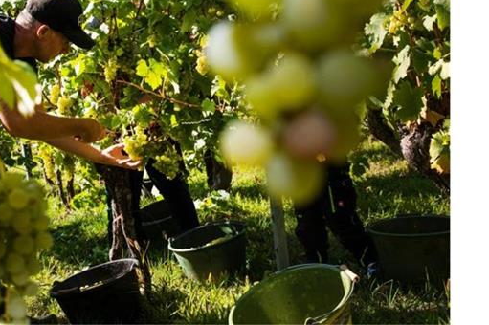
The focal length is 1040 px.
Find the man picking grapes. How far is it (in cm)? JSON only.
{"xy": [45, 46], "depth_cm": 413.6}
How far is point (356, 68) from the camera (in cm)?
190.1
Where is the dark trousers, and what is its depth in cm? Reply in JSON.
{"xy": [334, 220], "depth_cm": 497.1}
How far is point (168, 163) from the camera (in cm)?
480.2
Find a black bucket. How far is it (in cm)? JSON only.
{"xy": [412, 248], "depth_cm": 461.4}
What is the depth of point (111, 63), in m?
4.806
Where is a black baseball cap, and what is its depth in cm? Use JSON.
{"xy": [60, 14], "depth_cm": 411.3}
